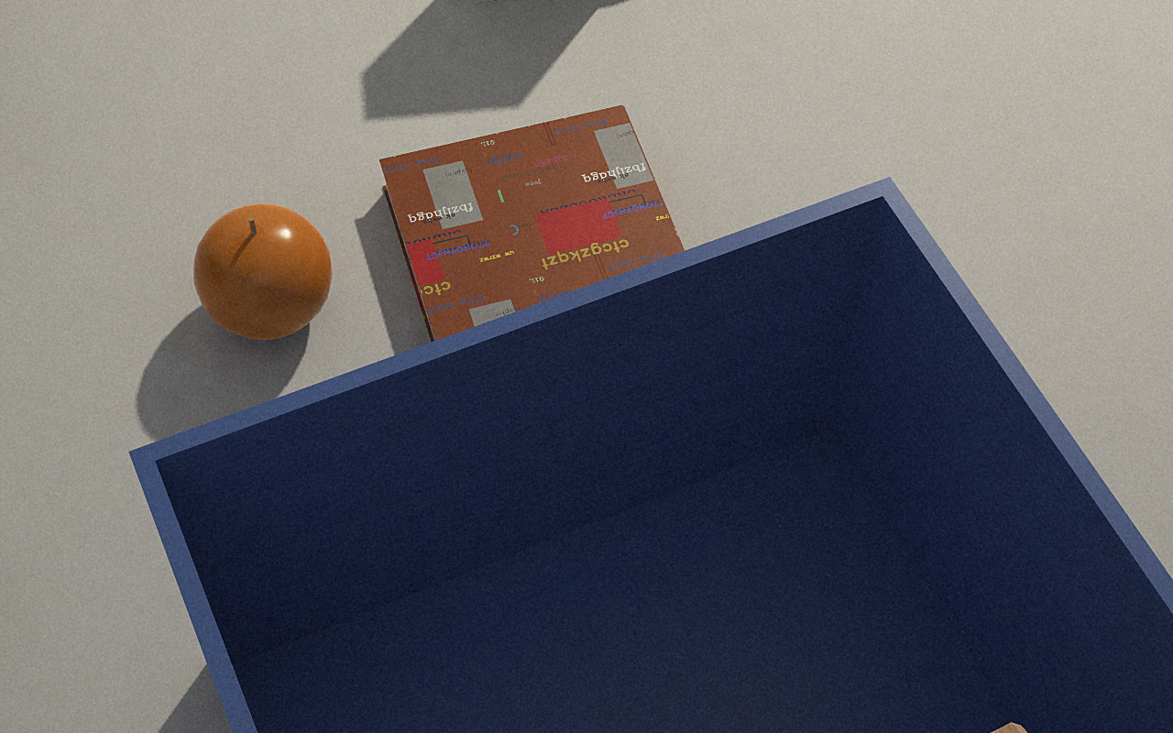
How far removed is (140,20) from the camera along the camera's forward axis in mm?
983

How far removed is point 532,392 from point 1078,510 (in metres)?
0.205

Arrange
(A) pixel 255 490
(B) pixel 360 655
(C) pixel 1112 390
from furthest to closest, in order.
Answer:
(C) pixel 1112 390
(B) pixel 360 655
(A) pixel 255 490

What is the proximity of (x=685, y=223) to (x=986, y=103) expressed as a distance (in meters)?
0.176

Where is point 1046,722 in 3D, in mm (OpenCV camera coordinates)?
(181, 140, 731)

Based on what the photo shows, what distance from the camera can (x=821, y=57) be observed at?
97.3cm

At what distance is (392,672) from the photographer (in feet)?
2.535

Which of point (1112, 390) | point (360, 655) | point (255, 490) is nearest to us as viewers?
point (255, 490)

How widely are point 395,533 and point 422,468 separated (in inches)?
1.72

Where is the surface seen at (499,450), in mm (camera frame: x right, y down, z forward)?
(-34, 33, 729)

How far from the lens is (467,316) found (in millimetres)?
852

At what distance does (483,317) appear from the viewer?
0.851 metres

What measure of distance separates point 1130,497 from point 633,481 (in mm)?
224

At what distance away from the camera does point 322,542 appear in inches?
28.60

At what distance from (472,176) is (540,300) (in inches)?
3.21

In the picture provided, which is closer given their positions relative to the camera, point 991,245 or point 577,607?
point 577,607

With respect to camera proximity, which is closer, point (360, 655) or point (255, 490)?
point (255, 490)

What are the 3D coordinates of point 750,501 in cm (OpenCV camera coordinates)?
(7.2, 6.0, 82.0)

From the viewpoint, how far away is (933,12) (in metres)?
0.991

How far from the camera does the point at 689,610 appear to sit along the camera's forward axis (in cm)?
79.0

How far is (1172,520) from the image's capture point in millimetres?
820

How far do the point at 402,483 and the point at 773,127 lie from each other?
328mm

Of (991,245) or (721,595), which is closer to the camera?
(721,595)
